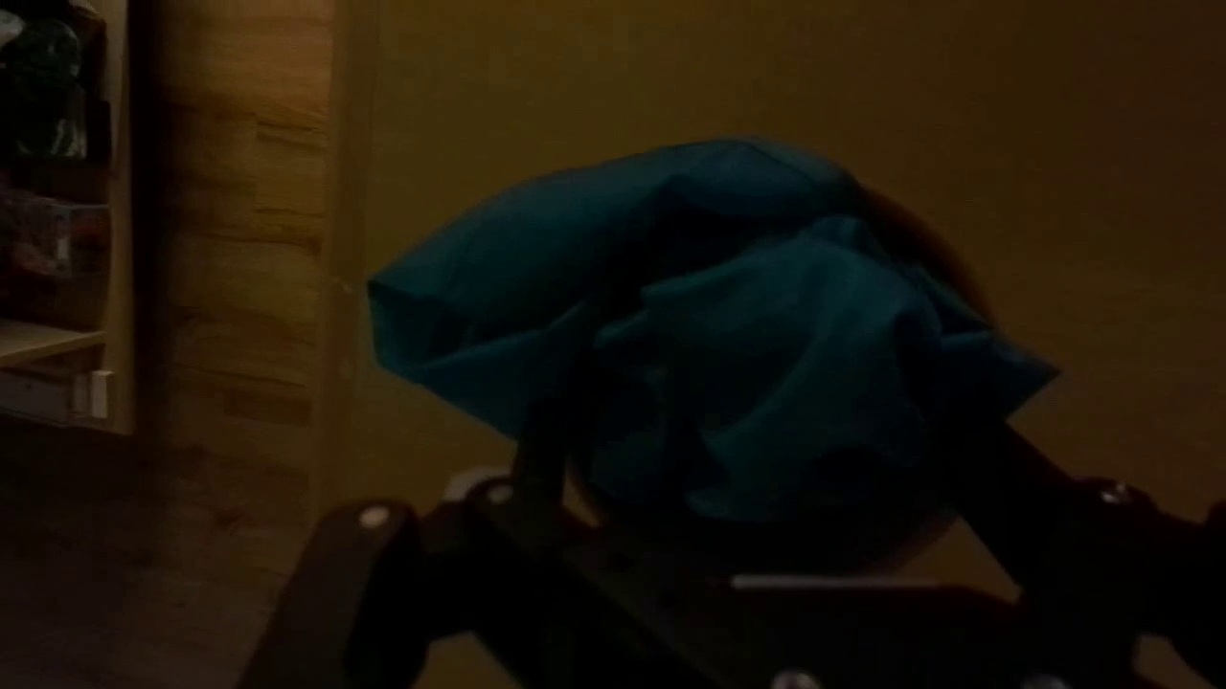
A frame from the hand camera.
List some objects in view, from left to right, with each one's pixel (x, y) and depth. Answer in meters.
1. wooden shelf unit: [21, 342]; 0.951 m
2. teal cloth: [758, 354]; 0.129 m
3. brown round bowl: [903, 514]; 0.155 m

